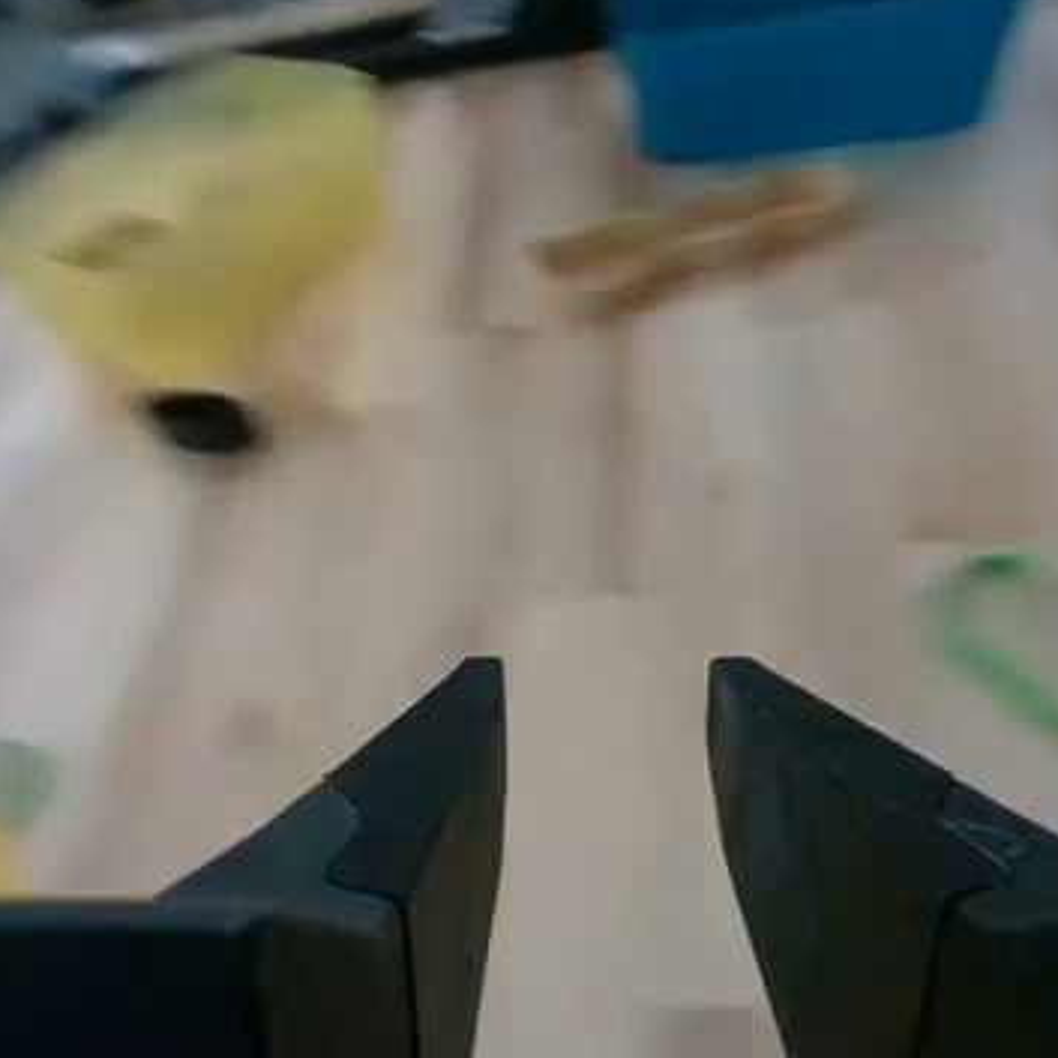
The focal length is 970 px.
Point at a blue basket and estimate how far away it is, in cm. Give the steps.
Pixel: (783, 67)
Edges: (627, 70), (993, 70)
Size in the image = 993 - 627 = 366 px
True size ≈ 17.0 cm
Depth = focal length · true size / size in the image = 970 · 17.0 / 366 = 45.1 cm
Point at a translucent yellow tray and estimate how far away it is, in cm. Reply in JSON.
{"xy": [169, 229], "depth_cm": 43.2}
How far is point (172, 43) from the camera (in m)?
0.738
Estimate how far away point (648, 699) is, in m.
0.295
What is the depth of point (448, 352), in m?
0.432
